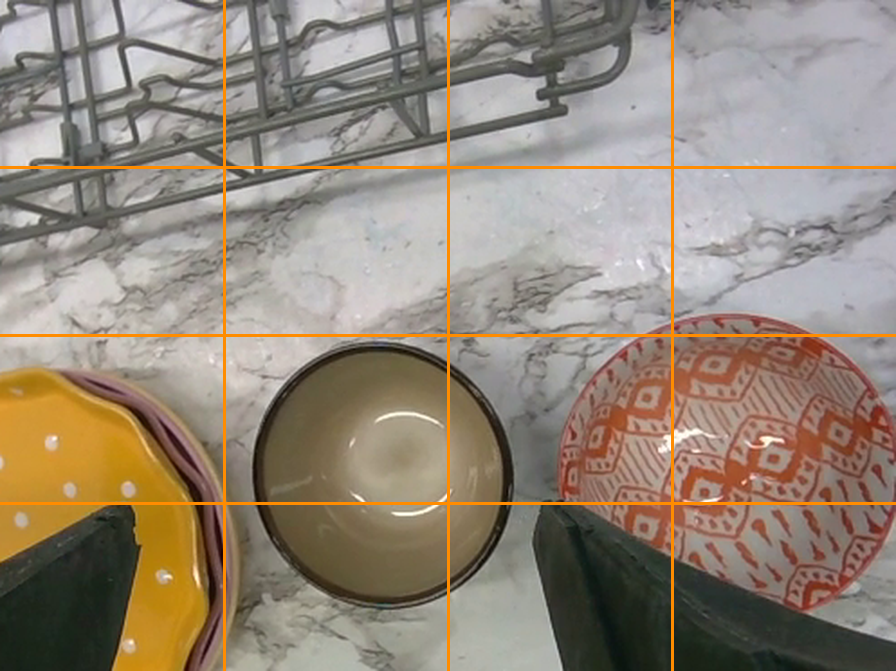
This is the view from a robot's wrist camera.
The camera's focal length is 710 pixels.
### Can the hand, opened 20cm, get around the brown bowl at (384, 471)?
yes

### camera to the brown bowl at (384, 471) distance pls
around 35.7cm

